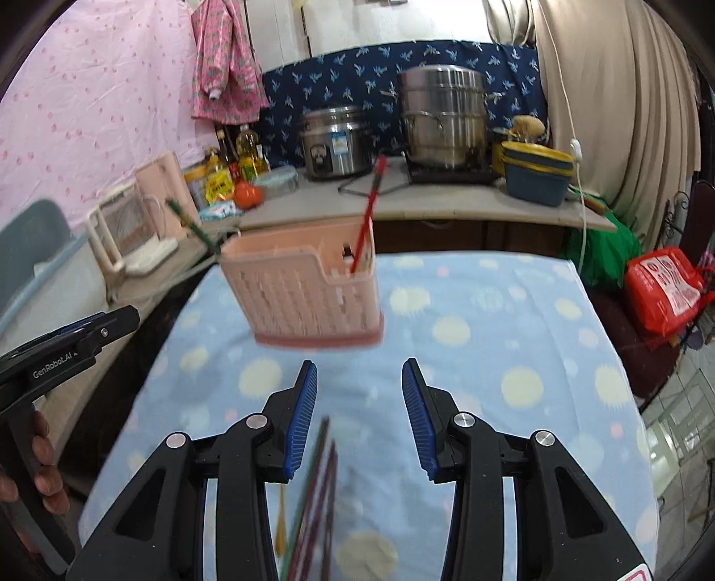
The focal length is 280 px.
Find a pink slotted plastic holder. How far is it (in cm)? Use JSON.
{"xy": [309, 295], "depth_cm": 31.1}
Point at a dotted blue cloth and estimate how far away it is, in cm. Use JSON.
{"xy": [492, 322], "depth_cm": 34.6}
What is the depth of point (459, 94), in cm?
56.0
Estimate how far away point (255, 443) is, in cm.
6.7
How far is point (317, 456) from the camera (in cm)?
24.2
